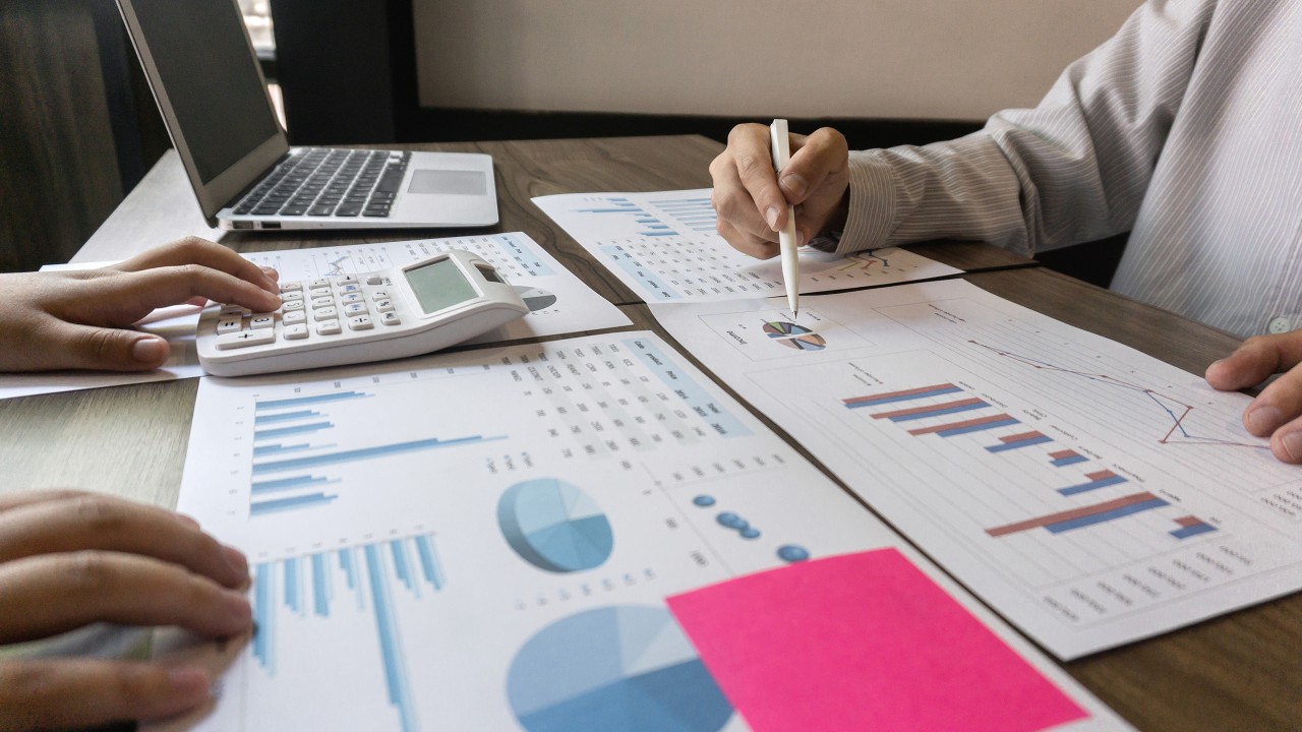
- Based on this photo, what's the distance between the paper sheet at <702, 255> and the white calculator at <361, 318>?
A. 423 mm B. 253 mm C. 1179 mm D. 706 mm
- B.
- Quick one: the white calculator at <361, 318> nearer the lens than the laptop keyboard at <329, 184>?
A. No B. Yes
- B.
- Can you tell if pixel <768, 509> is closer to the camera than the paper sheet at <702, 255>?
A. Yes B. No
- A.
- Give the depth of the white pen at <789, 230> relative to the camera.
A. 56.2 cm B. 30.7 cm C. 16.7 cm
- A.
